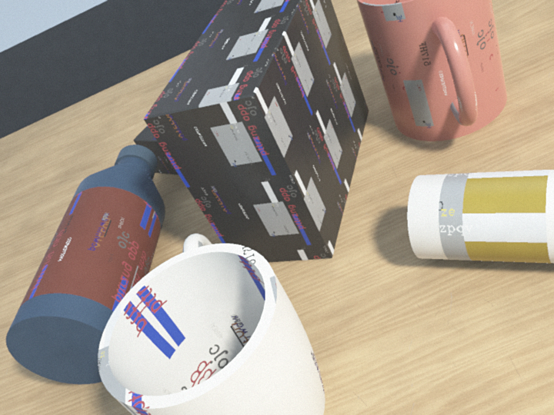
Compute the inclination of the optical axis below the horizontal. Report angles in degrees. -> 37 deg
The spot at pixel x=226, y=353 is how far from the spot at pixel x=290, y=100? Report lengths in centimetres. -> 13 cm
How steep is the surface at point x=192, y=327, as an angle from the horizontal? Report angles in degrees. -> 87 deg
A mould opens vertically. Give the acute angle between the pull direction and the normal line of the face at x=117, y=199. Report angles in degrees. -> 40 deg
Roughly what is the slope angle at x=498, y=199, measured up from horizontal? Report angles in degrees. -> 23 deg
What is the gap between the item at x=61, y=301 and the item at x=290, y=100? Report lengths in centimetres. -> 5 cm
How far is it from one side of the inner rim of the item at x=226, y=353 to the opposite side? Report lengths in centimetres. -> 7 cm
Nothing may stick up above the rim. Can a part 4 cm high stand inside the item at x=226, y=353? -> yes
